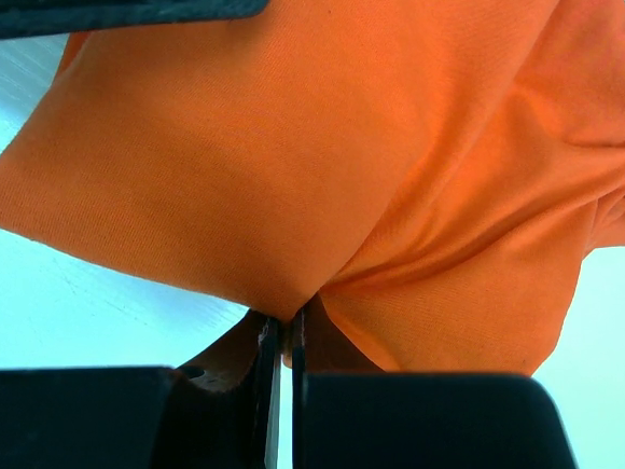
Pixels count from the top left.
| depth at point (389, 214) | 5.8 in |
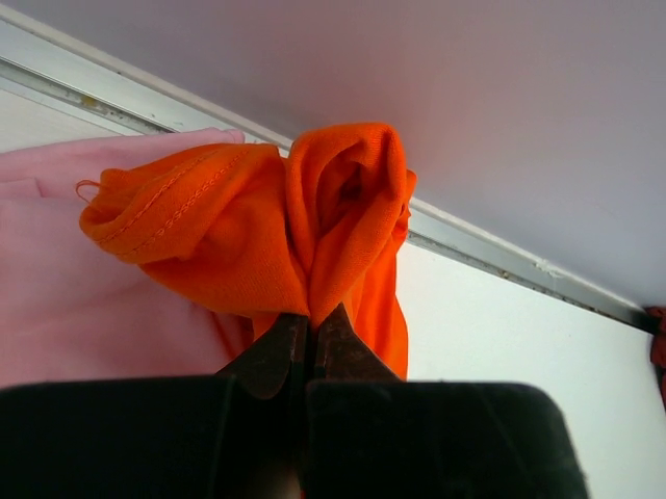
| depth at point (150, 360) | 8.0 in |
